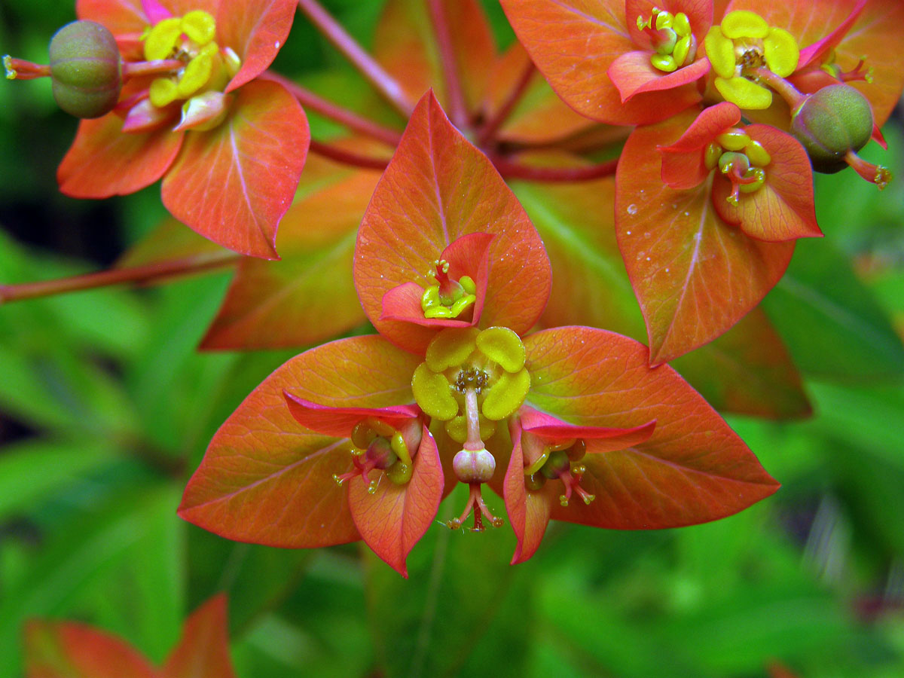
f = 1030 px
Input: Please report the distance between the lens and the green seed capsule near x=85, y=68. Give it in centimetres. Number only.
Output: 5.3
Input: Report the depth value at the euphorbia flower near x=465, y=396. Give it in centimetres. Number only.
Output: 5.1
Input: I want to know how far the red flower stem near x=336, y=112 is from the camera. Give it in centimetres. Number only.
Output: 6.8
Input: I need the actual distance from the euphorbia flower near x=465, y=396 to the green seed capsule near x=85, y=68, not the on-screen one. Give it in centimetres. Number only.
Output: 2.6
